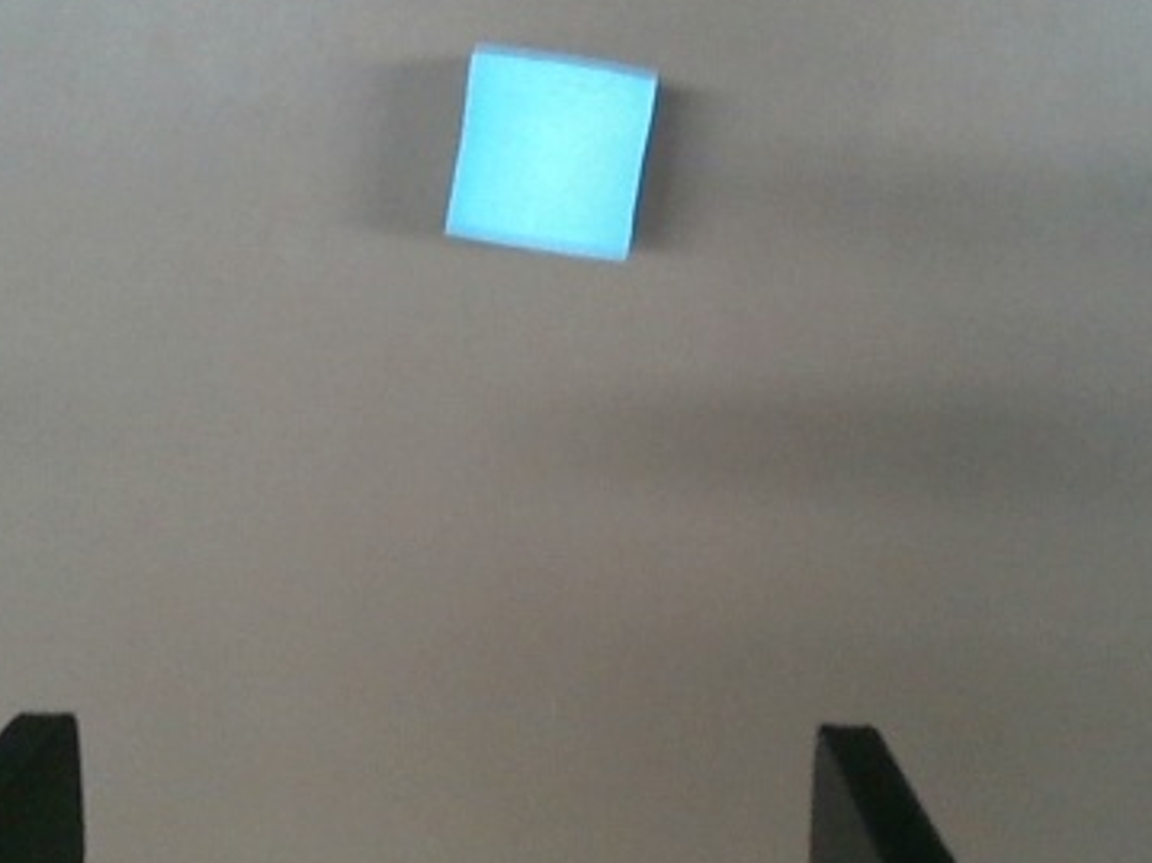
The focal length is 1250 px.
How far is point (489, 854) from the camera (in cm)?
51.1
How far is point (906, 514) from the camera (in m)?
0.484
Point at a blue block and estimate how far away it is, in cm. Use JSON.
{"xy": [556, 126], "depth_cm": 39.4}
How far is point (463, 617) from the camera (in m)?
0.493
